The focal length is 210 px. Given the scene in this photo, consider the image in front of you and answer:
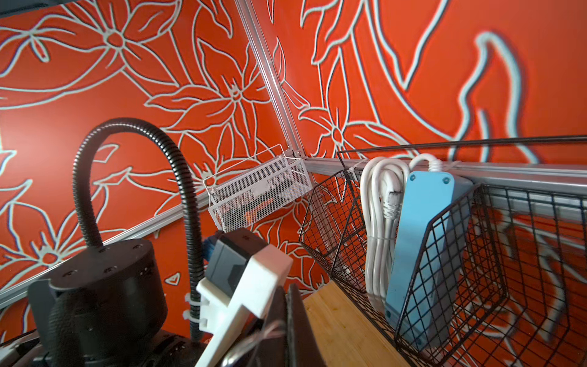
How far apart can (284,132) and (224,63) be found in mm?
250

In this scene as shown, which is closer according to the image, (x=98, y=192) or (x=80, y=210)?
(x=80, y=210)

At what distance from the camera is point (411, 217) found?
0.222 metres

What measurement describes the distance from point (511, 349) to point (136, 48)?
899 millimetres

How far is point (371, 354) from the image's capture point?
466 mm

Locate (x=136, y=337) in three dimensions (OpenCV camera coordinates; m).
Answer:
(-0.116, 0.114, 0.158)

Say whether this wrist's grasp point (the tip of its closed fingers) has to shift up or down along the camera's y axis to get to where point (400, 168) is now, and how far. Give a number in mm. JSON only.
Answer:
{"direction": "up", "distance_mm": 63}

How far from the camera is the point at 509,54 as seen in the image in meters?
0.171

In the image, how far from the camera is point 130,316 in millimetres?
151

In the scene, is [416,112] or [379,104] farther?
[379,104]

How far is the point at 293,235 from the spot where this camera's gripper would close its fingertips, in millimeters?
632

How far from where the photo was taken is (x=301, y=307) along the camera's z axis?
78mm

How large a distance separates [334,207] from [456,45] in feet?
1.561

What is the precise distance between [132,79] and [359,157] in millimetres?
584

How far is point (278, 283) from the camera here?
12.1cm

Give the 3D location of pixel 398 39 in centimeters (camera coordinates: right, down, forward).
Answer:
(13.5, -15.7, 24.8)

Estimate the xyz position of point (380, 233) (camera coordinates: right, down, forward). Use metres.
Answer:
(0.116, 0.064, 0.257)

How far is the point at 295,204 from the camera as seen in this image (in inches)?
27.69

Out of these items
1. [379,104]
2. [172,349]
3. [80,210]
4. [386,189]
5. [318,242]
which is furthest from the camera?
[318,242]

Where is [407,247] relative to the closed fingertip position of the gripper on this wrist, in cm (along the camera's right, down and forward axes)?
(12.9, 1.8, 12.6)

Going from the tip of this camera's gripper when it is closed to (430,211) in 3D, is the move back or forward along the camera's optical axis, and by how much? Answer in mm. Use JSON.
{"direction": "forward", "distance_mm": 109}

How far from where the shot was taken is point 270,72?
0.608 meters

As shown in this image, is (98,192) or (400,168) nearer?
(400,168)

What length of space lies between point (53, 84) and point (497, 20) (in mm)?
781

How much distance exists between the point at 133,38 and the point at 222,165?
36.1 cm

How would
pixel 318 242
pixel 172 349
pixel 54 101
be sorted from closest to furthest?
pixel 172 349
pixel 54 101
pixel 318 242

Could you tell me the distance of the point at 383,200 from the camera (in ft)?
0.834
